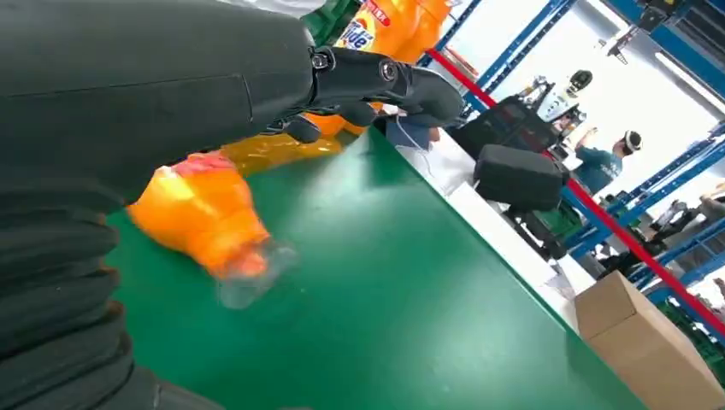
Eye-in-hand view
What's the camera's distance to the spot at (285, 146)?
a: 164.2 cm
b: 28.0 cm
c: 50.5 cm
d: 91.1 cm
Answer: c
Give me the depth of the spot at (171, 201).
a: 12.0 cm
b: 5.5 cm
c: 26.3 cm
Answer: c
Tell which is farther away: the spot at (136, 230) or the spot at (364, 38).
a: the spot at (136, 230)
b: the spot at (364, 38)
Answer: b
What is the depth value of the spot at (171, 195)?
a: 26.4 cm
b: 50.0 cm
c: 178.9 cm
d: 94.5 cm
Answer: a
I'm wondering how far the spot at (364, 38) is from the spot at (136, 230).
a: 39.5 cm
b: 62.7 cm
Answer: a
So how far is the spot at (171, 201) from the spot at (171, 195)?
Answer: 0.4 cm
